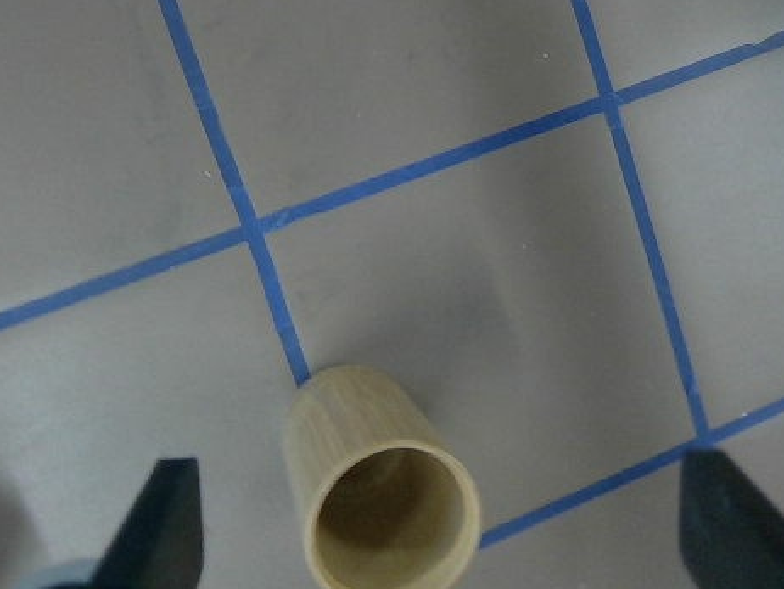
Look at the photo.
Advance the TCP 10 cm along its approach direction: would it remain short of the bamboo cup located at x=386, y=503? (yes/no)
Yes.
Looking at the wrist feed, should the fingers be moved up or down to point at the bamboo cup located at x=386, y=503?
Down.
